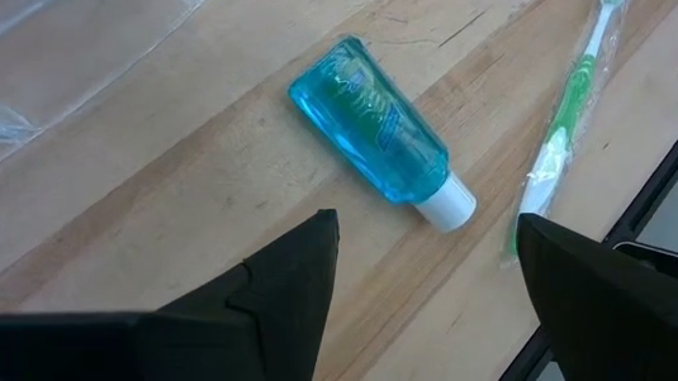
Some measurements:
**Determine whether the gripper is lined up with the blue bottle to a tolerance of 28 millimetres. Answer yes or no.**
Yes

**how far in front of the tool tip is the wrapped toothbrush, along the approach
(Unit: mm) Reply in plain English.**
That'd be 111 millimetres.

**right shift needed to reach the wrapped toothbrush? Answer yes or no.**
Yes

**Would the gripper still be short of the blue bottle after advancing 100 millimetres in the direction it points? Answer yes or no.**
No

